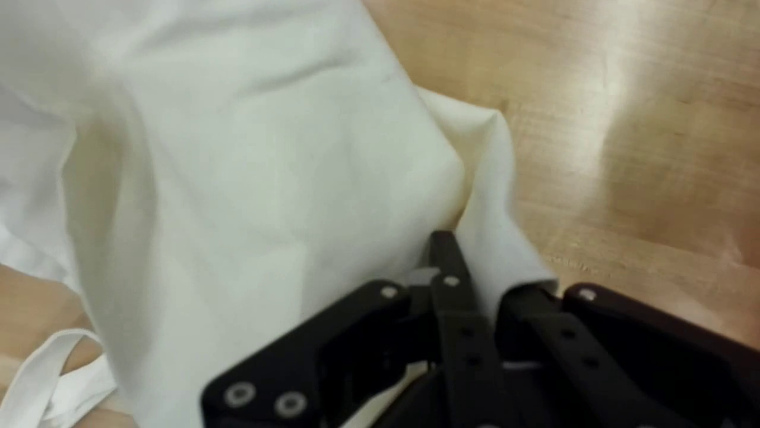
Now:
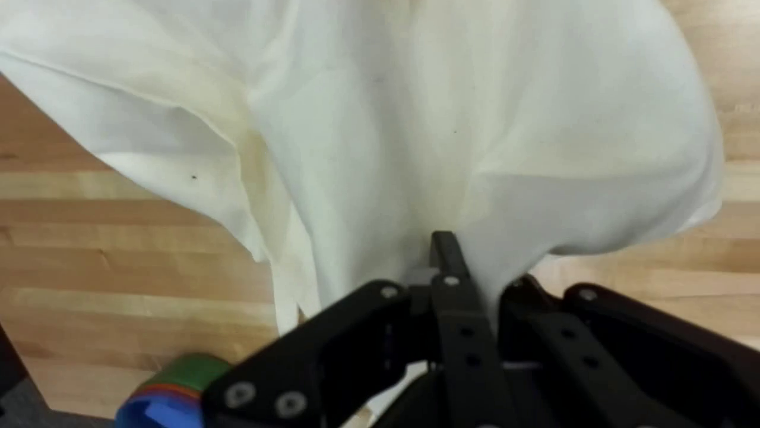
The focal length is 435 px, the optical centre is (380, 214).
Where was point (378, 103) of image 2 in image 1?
out of view
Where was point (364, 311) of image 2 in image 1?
on the gripper
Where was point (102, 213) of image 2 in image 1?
out of view
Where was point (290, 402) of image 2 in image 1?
on the gripper
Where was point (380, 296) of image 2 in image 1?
on the gripper
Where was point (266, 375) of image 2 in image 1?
on the gripper
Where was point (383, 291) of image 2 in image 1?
on the gripper
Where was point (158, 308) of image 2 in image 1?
out of view
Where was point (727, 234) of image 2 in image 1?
hidden
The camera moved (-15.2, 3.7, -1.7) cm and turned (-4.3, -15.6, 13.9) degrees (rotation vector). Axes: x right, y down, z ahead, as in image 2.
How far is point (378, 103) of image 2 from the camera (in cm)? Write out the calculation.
Same point in image 1: out of view, so can't triangulate
Depth by eye ≈ 18.9 cm
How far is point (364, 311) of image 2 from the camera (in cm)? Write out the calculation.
Same point in image 1: it moves with the camera, so can't triangulate
Depth by eye ≈ 10.9 cm
